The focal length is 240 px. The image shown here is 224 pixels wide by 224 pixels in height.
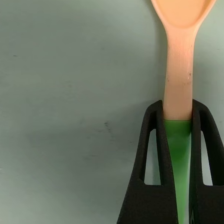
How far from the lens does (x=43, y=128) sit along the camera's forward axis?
5.38 inches

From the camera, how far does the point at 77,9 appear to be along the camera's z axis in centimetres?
11.3

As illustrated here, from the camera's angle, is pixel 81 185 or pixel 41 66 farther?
pixel 81 185

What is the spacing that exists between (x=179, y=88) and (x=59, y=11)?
6.4cm

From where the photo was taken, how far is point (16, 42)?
122mm

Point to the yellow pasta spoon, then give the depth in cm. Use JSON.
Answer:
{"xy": [178, 59], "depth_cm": 9.6}

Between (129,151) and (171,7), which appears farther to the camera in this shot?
(129,151)

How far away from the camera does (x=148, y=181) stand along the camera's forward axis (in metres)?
0.140

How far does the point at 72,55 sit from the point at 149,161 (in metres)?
0.069

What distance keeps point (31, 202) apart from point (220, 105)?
4.97 inches

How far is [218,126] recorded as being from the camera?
122 millimetres

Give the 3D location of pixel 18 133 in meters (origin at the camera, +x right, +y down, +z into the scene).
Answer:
(-0.050, 0.012, 0.140)

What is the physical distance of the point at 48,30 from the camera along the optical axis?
11.8 centimetres

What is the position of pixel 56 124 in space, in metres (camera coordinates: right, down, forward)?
(-0.028, 0.007, 0.134)

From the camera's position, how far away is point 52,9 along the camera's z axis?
114 millimetres

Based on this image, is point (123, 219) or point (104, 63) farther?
point (104, 63)

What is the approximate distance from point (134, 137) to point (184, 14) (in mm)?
68

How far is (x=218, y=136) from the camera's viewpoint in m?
0.088
